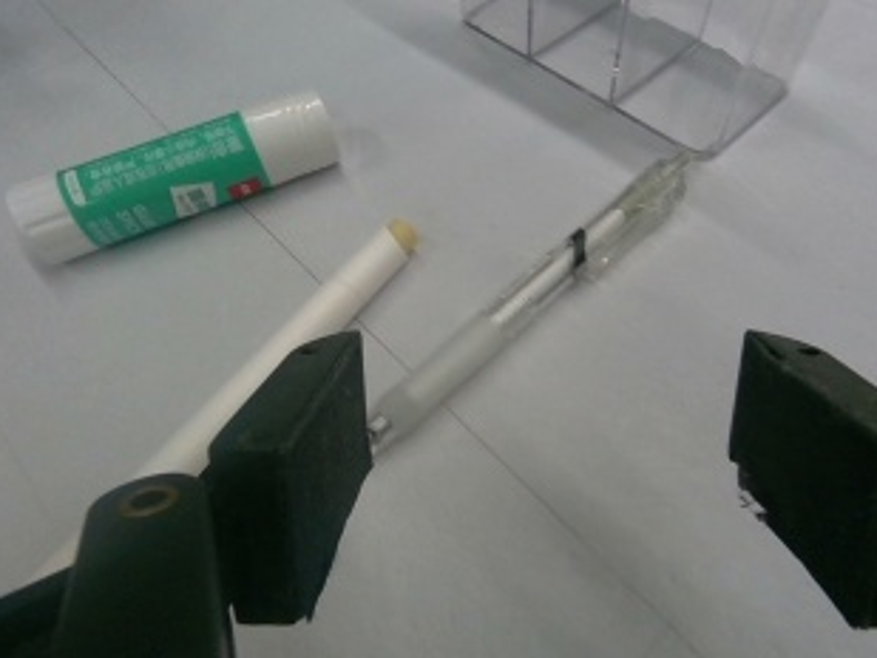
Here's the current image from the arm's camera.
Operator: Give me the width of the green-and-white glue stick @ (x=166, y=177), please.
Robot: 25 millimetres
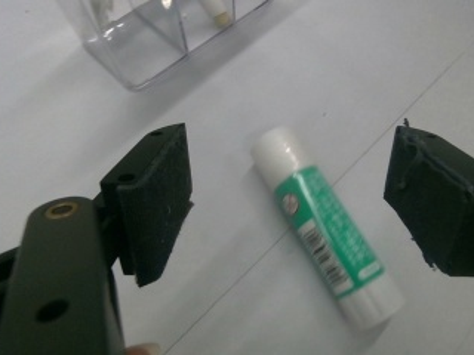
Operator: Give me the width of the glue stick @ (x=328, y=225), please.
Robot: 25 millimetres
